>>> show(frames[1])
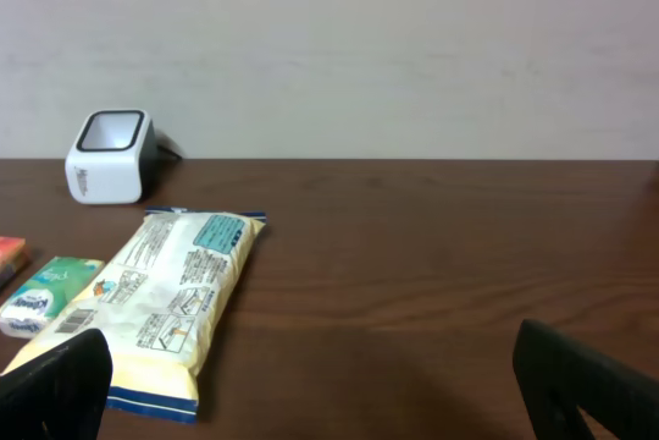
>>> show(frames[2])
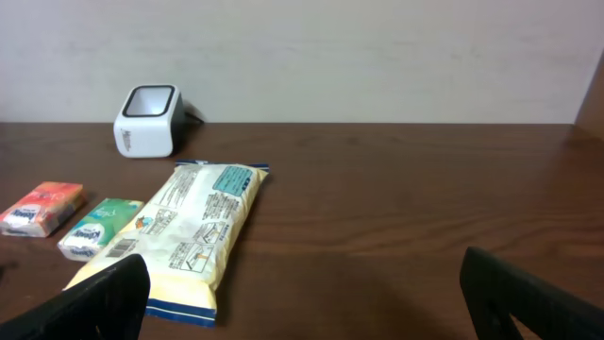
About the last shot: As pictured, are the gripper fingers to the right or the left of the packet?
Right
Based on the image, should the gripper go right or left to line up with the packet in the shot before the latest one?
Left
